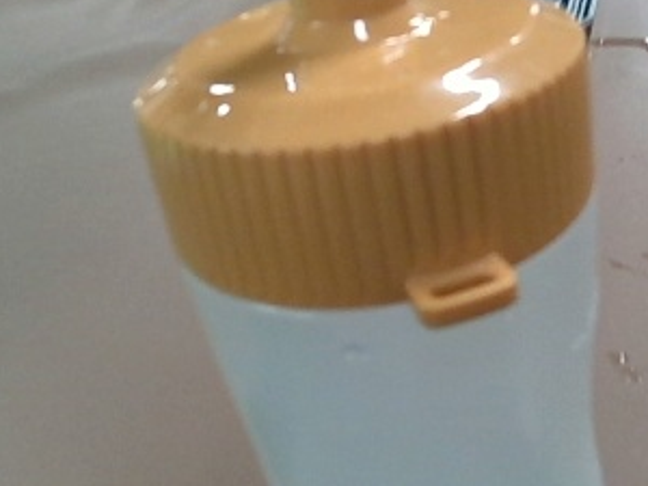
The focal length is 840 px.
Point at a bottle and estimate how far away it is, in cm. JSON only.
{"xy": [370, 160], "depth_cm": 7.3}
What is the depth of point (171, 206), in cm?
8.9
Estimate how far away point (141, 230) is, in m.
0.40
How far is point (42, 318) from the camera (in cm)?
34.4
